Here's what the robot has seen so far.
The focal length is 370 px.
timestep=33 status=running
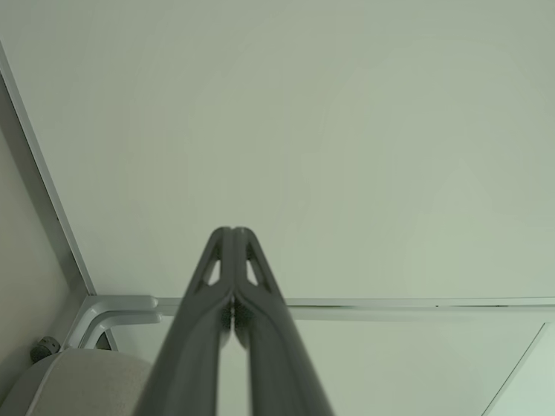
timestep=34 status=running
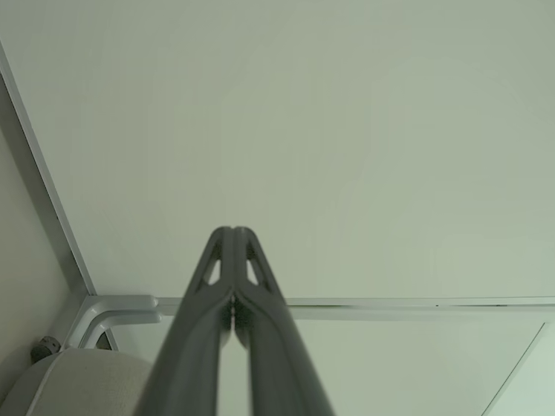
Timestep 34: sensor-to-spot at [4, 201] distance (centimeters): 63
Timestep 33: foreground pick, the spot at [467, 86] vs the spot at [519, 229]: spot at [467, 86]
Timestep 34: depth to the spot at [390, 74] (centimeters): 59
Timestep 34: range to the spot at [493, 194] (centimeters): 71
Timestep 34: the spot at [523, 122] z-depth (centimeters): 64
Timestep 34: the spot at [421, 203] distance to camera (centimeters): 72
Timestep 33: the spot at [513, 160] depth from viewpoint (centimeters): 68
